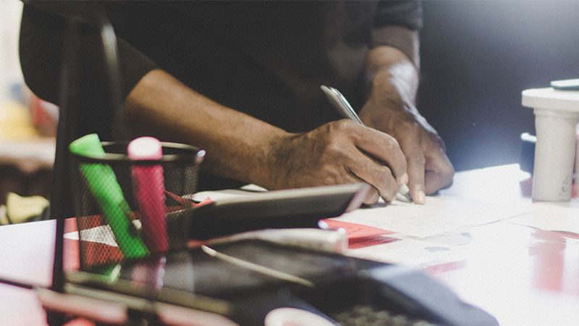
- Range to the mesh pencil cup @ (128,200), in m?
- Approximately 0.803 m.
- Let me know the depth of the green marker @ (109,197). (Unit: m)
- Maybe 0.801 m.
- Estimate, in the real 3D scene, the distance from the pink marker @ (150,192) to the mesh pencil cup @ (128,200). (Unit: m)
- My estimate is 0.029 m.
